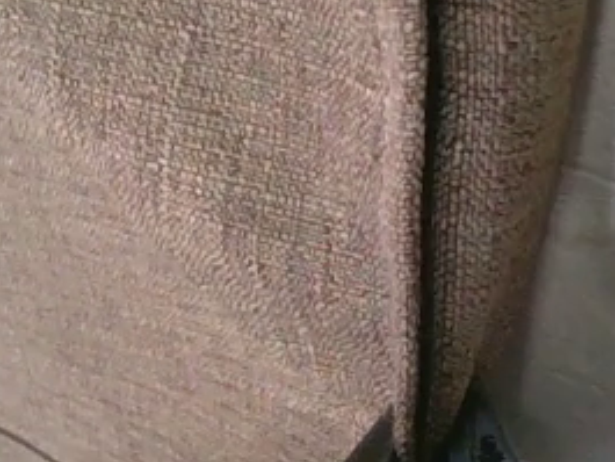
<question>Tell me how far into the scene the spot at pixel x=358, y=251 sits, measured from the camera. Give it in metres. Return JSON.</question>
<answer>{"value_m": 0.147}</answer>
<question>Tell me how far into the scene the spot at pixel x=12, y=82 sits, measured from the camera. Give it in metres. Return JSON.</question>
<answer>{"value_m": 0.186}</answer>
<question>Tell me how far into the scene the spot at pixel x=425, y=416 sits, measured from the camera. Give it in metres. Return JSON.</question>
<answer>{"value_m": 0.137}</answer>
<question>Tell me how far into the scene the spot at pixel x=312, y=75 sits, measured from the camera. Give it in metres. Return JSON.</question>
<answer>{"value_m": 0.139}</answer>
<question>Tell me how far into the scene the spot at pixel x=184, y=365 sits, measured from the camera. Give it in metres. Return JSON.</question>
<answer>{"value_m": 0.192}</answer>
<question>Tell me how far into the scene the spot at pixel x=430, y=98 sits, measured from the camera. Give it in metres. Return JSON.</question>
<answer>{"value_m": 0.120}</answer>
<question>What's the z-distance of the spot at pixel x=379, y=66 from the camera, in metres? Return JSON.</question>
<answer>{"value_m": 0.128}</answer>
